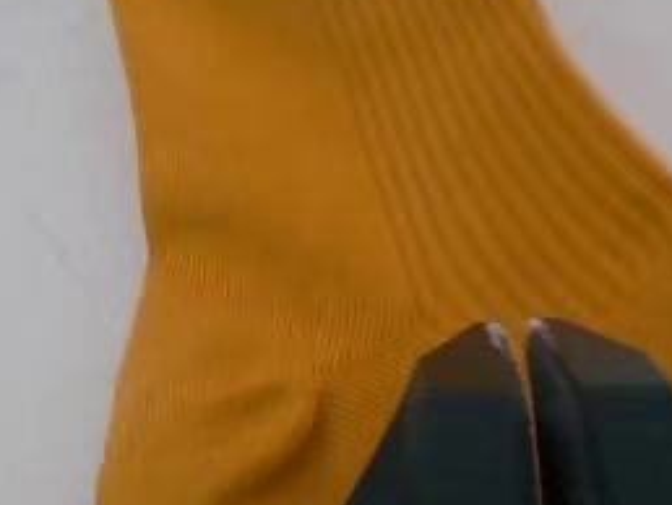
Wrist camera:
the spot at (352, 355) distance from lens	5.8 inches
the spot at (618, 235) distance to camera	6.0 inches
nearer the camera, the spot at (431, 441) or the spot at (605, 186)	the spot at (431, 441)
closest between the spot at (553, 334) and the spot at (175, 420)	the spot at (553, 334)
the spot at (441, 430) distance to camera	2.9 inches
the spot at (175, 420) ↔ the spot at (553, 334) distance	2.6 inches
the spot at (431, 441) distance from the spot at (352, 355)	3.0 inches
